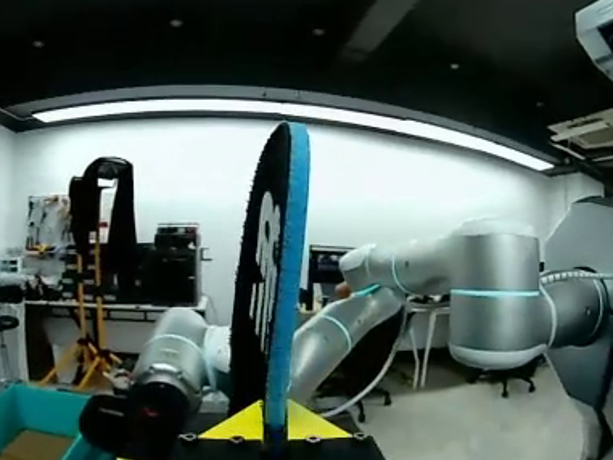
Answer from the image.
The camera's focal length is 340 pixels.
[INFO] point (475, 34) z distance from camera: 8.4 feet
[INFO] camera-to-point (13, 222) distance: 8.6 feet
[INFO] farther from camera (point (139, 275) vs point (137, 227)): point (137, 227)
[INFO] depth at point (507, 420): 6.6 feet
